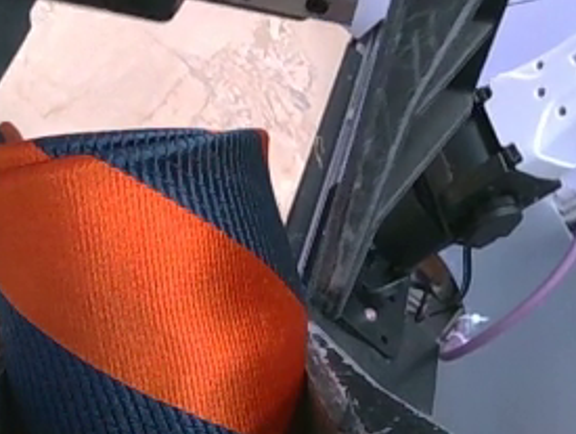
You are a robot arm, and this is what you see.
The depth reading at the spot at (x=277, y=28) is seventy-one centimetres.
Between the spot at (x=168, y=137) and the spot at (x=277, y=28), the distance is sixty-two centimetres.
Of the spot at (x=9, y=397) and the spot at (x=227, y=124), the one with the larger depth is the spot at (x=227, y=124).
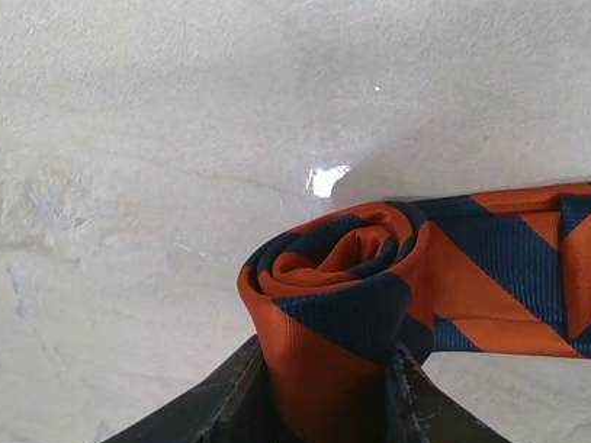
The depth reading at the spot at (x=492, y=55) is fifteen centimetres.
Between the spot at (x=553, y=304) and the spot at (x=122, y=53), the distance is sixteen centimetres.
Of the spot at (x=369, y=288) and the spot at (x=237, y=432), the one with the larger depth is the spot at (x=369, y=288).
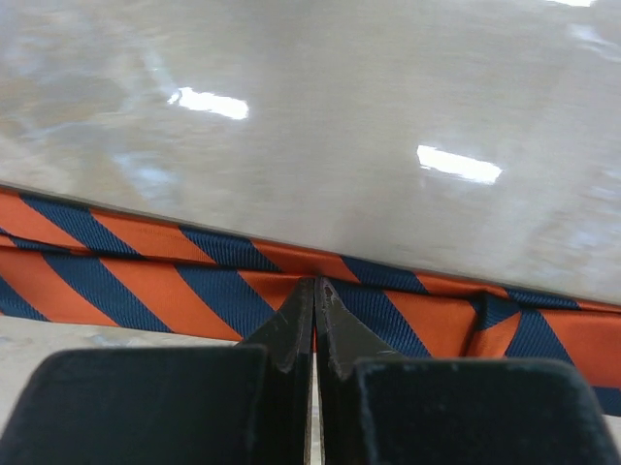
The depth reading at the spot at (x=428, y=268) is fourteen centimetres.
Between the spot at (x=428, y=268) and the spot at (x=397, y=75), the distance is seven centimetres.
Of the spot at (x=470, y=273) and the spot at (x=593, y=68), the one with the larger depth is the spot at (x=470, y=273).
